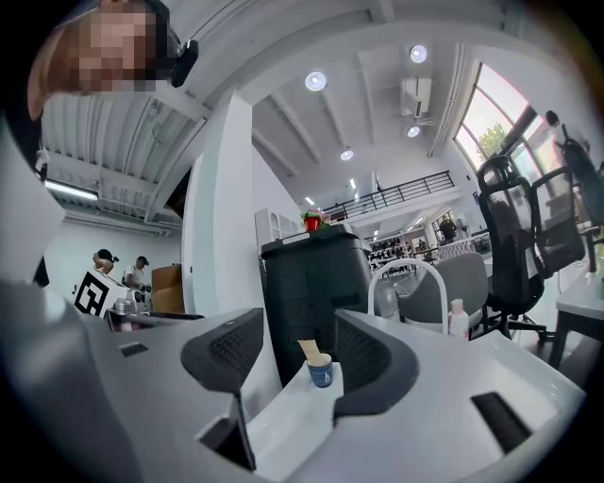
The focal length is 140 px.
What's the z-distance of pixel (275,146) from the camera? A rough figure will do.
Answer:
Approximately 507 centimeters.
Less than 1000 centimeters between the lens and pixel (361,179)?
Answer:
Yes.
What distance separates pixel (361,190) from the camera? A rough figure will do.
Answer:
Approximately 618 centimeters.
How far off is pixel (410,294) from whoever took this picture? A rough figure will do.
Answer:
Approximately 54 centimeters.
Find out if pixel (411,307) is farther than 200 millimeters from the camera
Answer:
Yes.
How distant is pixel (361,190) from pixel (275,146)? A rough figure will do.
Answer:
Approximately 426 centimeters.
